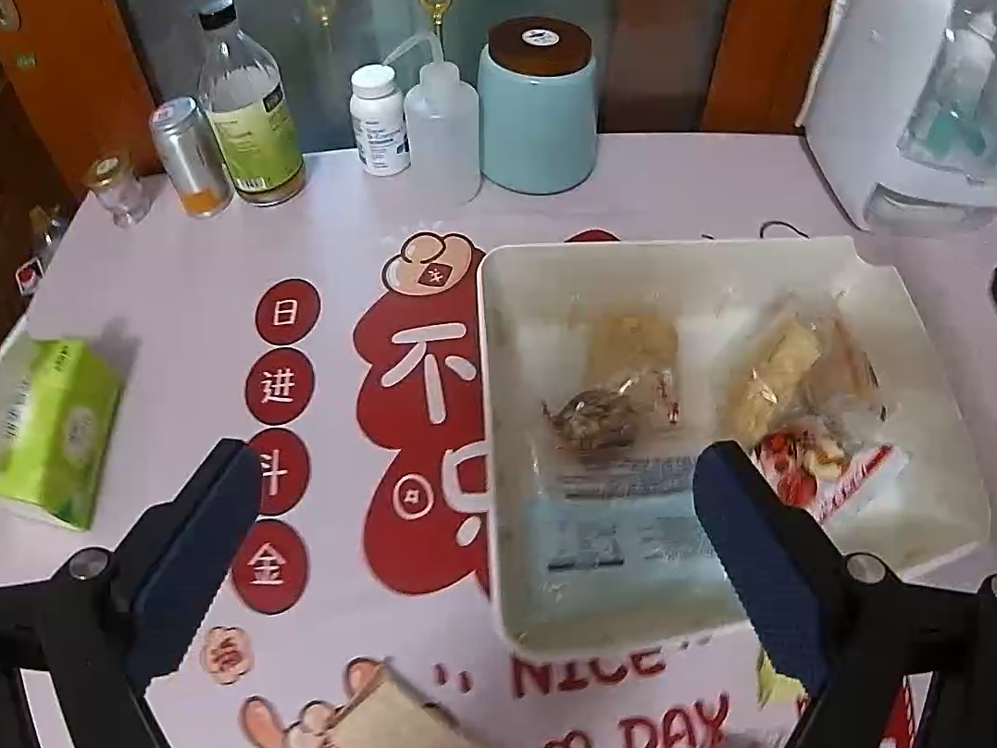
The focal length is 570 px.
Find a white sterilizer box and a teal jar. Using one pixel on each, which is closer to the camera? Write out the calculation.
White sterilizer box: at (929, 92), depth ≈ 34.5 cm
Teal jar: at (539, 71), depth ≈ 42.1 cm
Compare the depths: 34.5 < 42.1
Closer to the camera: white sterilizer box
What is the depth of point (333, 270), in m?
0.466
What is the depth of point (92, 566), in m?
0.065
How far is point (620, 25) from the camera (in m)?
0.526
